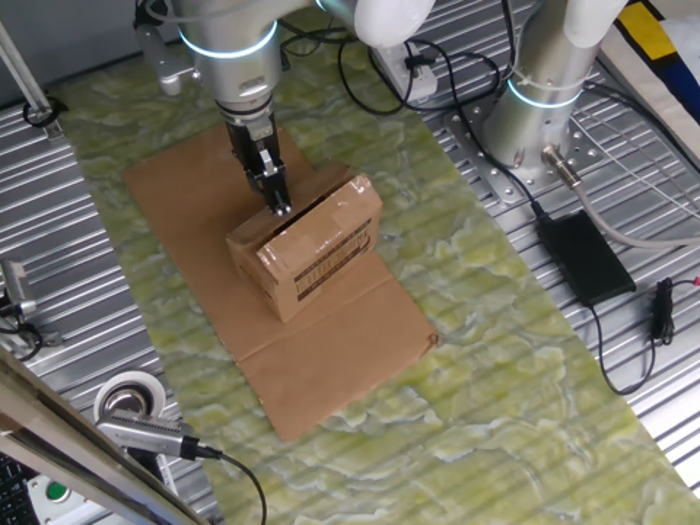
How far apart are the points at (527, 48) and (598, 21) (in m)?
0.119
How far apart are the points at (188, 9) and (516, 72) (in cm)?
59.1
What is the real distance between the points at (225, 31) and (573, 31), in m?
0.518
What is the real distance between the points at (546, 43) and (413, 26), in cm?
39.6
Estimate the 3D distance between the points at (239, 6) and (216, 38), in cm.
4.4
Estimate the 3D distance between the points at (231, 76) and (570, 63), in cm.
53.7
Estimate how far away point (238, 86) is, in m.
0.717
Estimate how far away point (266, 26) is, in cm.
67.5
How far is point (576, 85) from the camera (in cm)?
104.8
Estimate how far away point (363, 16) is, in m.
0.615
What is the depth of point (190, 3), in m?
0.621
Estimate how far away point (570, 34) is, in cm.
93.9
